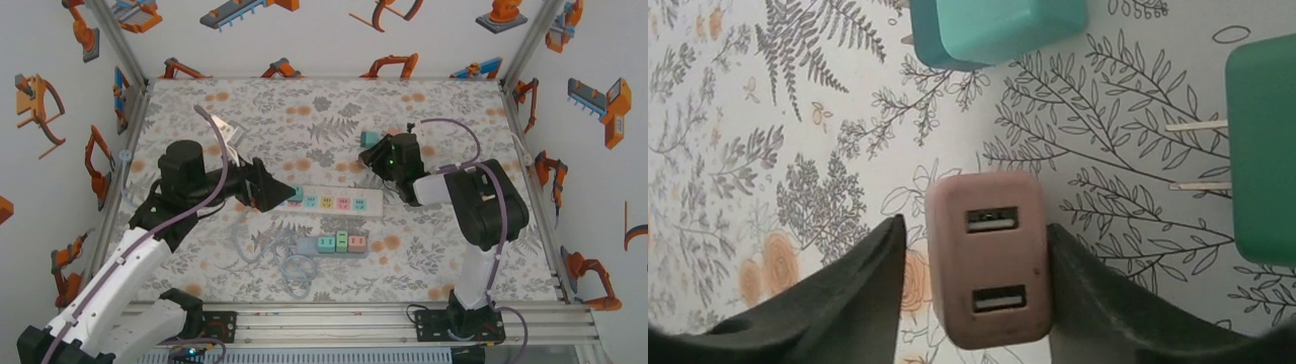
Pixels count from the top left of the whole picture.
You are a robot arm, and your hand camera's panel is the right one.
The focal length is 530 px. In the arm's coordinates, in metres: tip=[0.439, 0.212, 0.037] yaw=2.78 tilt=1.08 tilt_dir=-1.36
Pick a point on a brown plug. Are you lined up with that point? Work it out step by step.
Brown plug: at (990, 276)
Where the gripper would land, going straight down: (1024, 225)
Gap right in the picture ≈ 0.022 m (as if seen from straight overhead; perspective puts the point's pixel left of the landing spot)
Gap up in the picture ≈ -0.005 m
Picture right, in the arm's axes = (cos(yaw), sin(yaw)) = (cos(2.78), sin(2.78)) = (-0.935, 0.354)
Picture up, in the arm's axes = (-sin(yaw), cos(yaw)) = (-0.354, -0.935)
Move = gap right * picture right + gap up * picture up = 0.022 * (-0.935, 0.354) + (-0.005) * (-0.354, -0.935) = (-0.019, 0.012) m
Target = tip + move = (0.439, 0.212) + (-0.019, 0.012) = (0.420, 0.224) m
Length of the move = sqrt((-0.019)^2 + 0.012^2) = 0.022 m
Lined up (within 0.02 m)? 0.022 >= 0.02, so no
